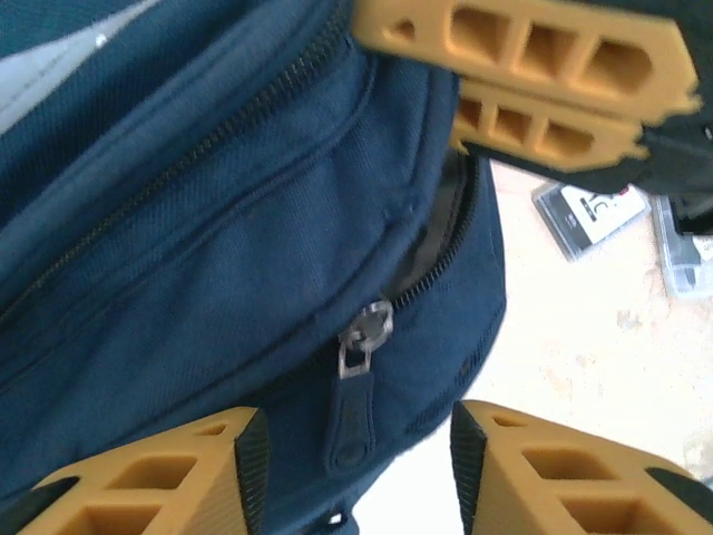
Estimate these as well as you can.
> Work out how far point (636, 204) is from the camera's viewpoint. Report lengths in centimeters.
Roughly 33.7 cm.
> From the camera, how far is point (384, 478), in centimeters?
Looks like 25.3 cm.
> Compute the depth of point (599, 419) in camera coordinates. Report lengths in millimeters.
Its depth is about 300 mm.
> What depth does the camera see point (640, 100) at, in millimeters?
Estimated at 73 mm.
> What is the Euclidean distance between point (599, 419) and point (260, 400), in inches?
It's about 11.4 in.
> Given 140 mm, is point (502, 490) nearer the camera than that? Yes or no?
Yes
